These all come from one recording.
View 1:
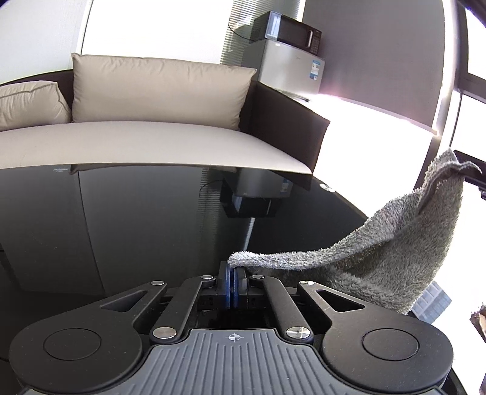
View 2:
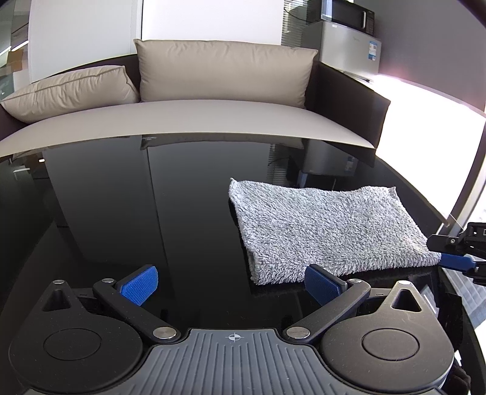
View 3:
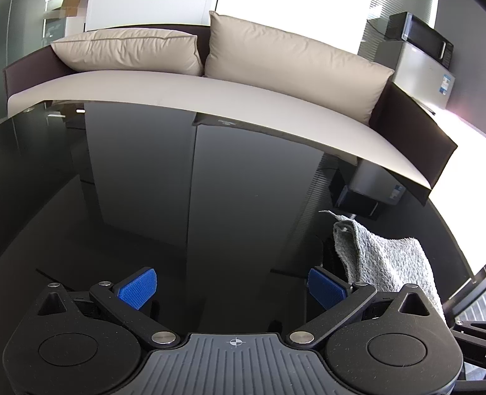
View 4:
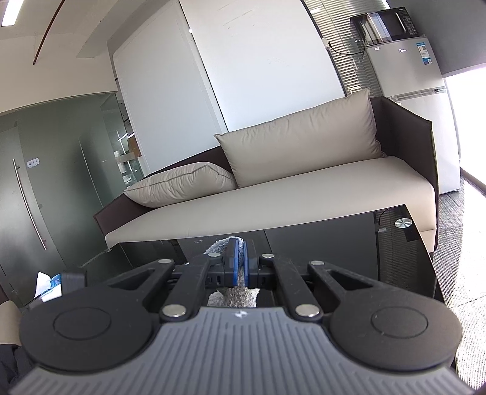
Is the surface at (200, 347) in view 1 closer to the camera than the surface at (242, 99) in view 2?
yes
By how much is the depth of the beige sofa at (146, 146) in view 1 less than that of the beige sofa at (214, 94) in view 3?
14.0 cm
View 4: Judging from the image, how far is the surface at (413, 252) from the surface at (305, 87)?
138.8 cm
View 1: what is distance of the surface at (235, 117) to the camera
118.9 cm
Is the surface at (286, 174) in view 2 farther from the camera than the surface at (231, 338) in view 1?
yes
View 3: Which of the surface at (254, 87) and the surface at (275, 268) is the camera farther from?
the surface at (254, 87)
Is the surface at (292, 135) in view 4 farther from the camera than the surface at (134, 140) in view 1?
yes
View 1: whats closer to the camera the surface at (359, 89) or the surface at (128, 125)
the surface at (128, 125)
